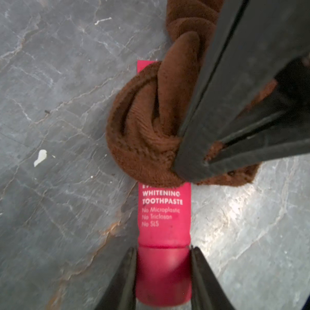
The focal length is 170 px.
Q1. lateral offset of the bunched brown cloth at (144, 129) from the end effector's fingertips. Give it in inches. Answer in JSON. Count right as positive.
A1. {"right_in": -0.4}

Q2. fingertip offset to the pink-red toothpaste tube at (164, 214) in gripper frame? Give it in inches. Answer in JSON. Positive means right and down and forward.
A2. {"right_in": 0.0, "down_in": -1.0, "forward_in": 0.1}

Q3. what's the forward distance to the bunched brown cloth at (144, 129) from the fingertips along the tool axis
Give it in inches. Answer in JSON.
A3. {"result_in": 0.8}

